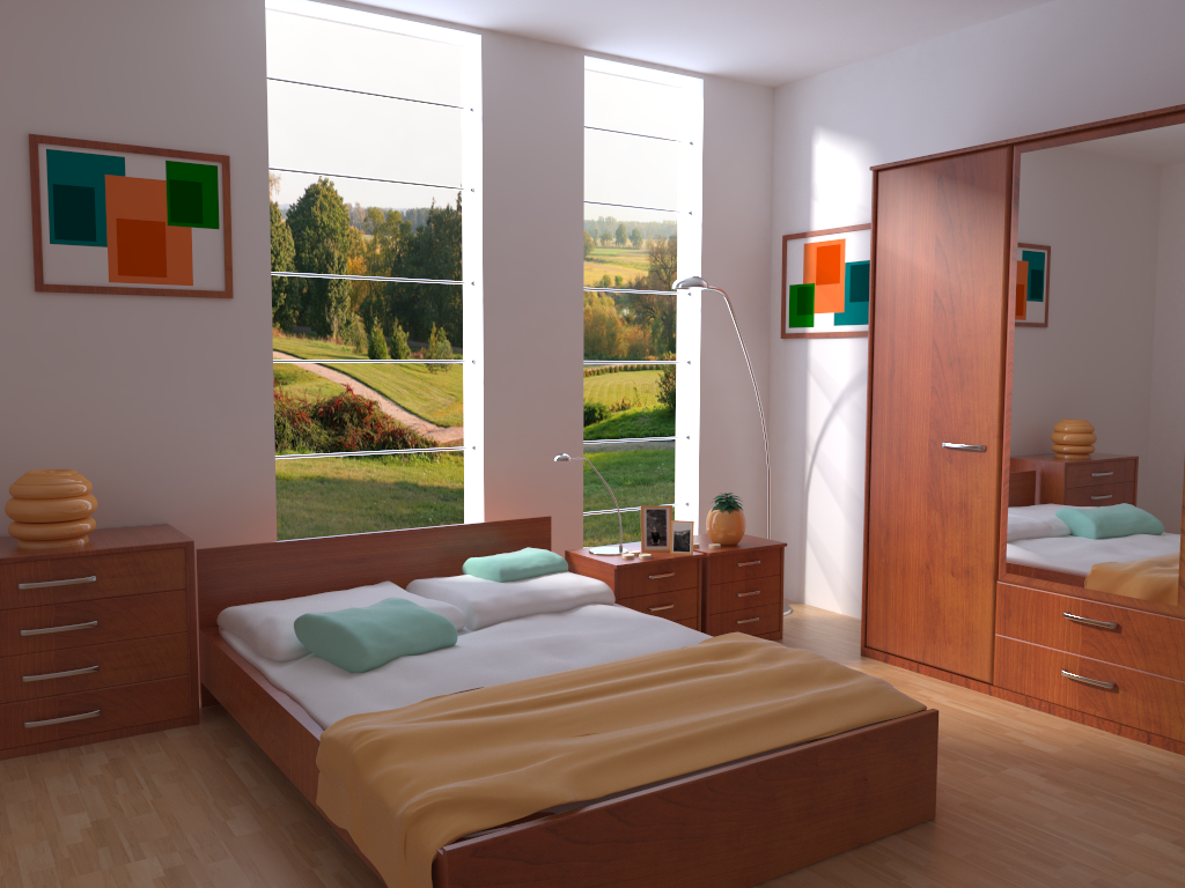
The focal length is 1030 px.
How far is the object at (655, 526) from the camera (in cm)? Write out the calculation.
Edge pixels: (656, 505), (656, 552)
Physical size ≈ 19.5 cm
Size in pixels = 552 − 505 = 47 px
Depth = focal length × physical size / size in pixels = 1030 × 19.5 / 47 = 427.3 cm
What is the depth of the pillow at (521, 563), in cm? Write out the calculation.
Edge pixels: (465, 574), (562, 556)
Physical size ≈ 38.0 cm
Size in pixels = √((562 − 465)² + (574 − 556)²) = 99 px
Depth = focal length × physical size / size in pixels = 1030 × 38.0 / 99 = 395.4 cm
